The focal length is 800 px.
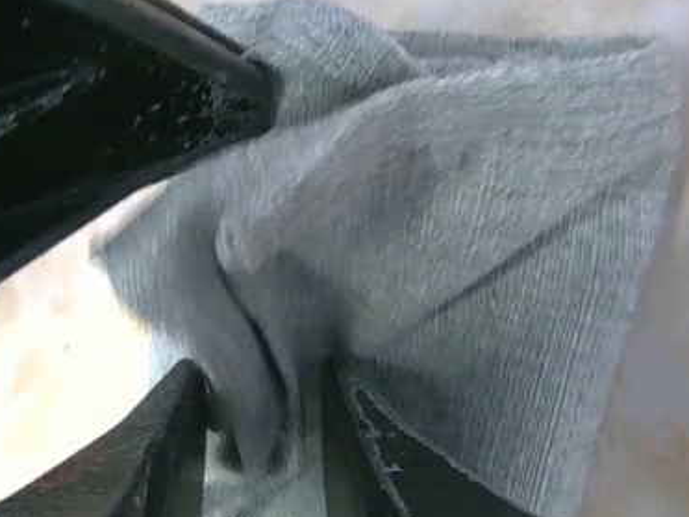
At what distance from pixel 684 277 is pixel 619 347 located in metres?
0.01

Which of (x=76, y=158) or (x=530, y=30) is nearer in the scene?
(x=76, y=158)

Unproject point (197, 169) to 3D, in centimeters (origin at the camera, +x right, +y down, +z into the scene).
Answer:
(-2.8, -1.7, 14.8)

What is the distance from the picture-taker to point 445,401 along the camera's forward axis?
14.3 cm

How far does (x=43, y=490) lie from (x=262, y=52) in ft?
0.27

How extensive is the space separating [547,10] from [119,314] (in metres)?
0.12

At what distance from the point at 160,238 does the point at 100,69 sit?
0.04 metres

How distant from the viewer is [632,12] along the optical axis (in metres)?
0.14

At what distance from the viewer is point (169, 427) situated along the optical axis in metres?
0.10

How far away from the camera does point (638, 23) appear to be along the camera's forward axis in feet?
0.44

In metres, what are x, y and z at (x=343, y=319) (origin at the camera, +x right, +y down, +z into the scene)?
(-0.001, 0.011, 0.147)

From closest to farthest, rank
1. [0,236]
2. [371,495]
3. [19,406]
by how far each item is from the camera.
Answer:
[371,495], [0,236], [19,406]

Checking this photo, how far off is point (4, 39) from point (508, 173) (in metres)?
0.08

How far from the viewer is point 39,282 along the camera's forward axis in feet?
0.71

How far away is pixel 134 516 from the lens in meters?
0.08

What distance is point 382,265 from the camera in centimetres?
14.2

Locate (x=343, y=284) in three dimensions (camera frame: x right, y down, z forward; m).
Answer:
(-0.001, 0.005, 0.144)

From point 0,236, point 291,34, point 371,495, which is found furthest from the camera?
point 291,34

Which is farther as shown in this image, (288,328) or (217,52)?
(288,328)

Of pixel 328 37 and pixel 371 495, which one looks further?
pixel 328 37

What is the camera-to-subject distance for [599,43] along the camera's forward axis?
137 millimetres

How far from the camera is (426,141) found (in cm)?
13.2

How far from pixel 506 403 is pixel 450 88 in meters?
0.05
